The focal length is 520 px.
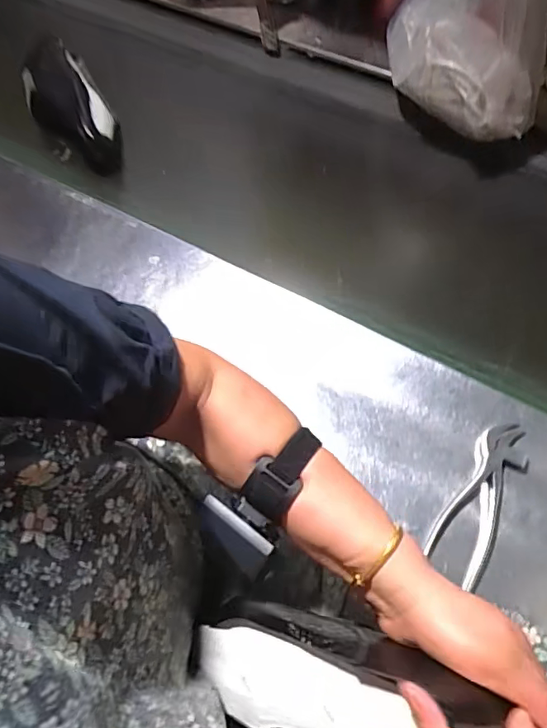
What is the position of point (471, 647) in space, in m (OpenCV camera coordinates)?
(0.114, 0.164, 0.302)

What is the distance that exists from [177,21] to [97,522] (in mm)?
1018

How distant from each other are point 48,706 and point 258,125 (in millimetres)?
877

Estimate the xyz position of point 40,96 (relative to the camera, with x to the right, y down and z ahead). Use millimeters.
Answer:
(-368, -424, 825)

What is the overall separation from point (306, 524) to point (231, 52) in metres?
0.922

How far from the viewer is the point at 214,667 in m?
0.410

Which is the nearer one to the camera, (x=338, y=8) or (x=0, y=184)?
(x=0, y=184)

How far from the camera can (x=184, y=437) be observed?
411mm

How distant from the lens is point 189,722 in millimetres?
350

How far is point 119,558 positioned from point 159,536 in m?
0.060

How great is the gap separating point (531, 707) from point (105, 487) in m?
0.273

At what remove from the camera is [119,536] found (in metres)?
0.321

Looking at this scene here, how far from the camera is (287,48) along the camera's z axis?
920 millimetres

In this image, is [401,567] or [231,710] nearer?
[401,567]

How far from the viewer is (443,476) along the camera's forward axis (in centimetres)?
56.8

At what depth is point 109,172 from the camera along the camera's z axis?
31.35 inches

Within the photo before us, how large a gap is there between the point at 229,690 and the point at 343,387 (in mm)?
330

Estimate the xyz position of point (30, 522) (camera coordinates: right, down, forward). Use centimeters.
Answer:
(-12.2, 7.9, 26.2)

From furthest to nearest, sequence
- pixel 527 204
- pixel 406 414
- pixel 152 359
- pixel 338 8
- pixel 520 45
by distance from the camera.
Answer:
pixel 338 8 > pixel 527 204 > pixel 520 45 > pixel 406 414 > pixel 152 359

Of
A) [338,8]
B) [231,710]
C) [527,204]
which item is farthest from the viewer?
[338,8]

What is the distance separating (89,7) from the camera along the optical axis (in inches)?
40.73

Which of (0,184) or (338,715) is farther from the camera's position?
(0,184)

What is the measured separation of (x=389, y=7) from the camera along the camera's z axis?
898mm
